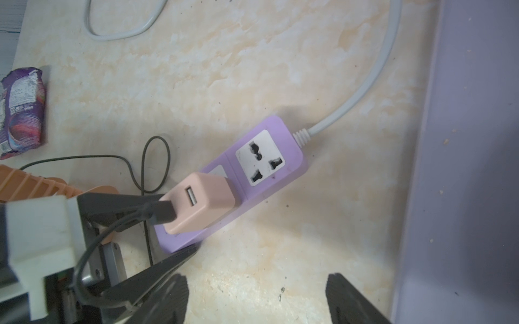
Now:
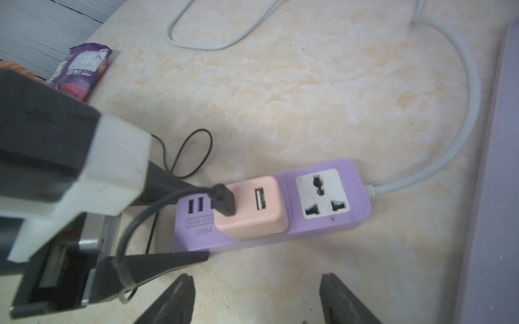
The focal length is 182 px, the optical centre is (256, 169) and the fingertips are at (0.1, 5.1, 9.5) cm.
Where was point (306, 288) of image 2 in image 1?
[279, 262]
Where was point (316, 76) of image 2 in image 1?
[251, 35]
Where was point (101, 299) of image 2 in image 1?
[114, 319]
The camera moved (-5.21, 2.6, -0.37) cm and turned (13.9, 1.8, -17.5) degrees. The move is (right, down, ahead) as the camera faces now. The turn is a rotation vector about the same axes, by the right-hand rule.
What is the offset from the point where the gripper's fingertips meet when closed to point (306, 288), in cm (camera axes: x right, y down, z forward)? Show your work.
Same point in image 1: (279, 262)
Lens distortion: small
Corrected for the turn = (279, 262) rotated by (-13.9, -1.8, 17.5) degrees = (235, 329)
Shift in x = 235 - 306 = -71 px
Pixels from centre = 235 - 256 = -21 px
Depth = (focal length * move right - pixels from centre * move ahead) / shift = (182 * (-5.21) - (-21) * (-0.37)) / (-71) = (-948.22 - 7.77) / (-71) = -955.99 / (-71) = 13.5 cm
Right of the camera ~ 3.7 cm
Down from the camera ~ 8.3 cm
Offset = (right, down, depth) - fingertips = (3.7, 8.3, 13.5) - (0.1, 5.1, 9.5) = (3.6, 3.2, 4.0) cm
Between the fingers? no
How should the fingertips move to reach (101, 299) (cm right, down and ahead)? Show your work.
Same point in image 1: (114, 319)
Lens distortion: small
Corrected for the turn = (114, 319) rotated by (-13.9, -1.8, 17.5) degrees = (9, 347)
Shift in x = 9 - 101 = -92 px
Pixels from centre = 9 - 256 = -247 px
Depth = (focal length * move right - pixels from centre * move ahead) / shift = (182 * (-5.21) - (-247) * (-0.37)) / (-92) = (-948.22 - 91.39) / (-92) = -1039.61 / (-92) = 11.3 cm
Right of the camera ~ -9.7 cm
Down from the camera ~ 7.5 cm
Offset = (right, down, depth) - fingertips = (-9.7, 7.5, 11.3) - (0.1, 5.1, 9.5) = (-9.8, 2.4, 1.8) cm
Between the fingers? no
